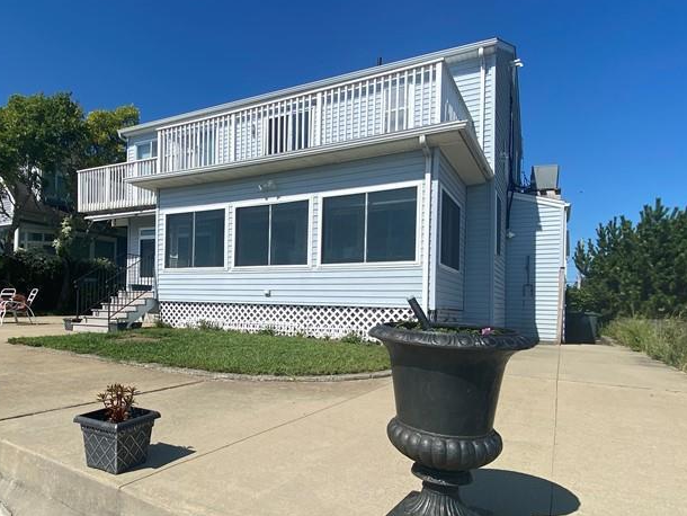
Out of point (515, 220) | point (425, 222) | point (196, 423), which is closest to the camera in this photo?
point (196, 423)

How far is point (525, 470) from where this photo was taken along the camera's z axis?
3.19 meters

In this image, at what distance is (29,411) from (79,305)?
44.8 feet

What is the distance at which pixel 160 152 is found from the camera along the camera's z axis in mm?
12305

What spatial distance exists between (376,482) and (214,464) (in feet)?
3.19

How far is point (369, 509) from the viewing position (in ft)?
7.79

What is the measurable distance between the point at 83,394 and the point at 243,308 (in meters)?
6.58

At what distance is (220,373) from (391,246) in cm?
479

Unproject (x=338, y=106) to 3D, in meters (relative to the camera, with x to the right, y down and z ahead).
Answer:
(-0.21, -3.11, 10.57)

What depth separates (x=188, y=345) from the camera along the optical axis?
7905 millimetres

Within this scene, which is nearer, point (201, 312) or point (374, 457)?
point (374, 457)

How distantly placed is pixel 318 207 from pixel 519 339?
27.6 feet

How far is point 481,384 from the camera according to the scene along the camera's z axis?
1954 millimetres

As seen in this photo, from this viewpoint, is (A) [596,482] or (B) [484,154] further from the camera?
(B) [484,154]

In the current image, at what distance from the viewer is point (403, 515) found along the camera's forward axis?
6.69 feet

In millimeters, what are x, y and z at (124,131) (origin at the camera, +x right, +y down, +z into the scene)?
(-7209, -4137, 15326)

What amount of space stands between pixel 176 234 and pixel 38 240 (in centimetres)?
943

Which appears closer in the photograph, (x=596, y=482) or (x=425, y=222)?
(x=596, y=482)

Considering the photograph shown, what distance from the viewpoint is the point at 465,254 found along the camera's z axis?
12.1 m

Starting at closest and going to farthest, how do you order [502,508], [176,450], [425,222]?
1. [502,508]
2. [176,450]
3. [425,222]

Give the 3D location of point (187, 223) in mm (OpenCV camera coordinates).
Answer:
(-3962, -854, 11855)

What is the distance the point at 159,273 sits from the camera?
39.8 ft

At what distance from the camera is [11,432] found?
293 centimetres
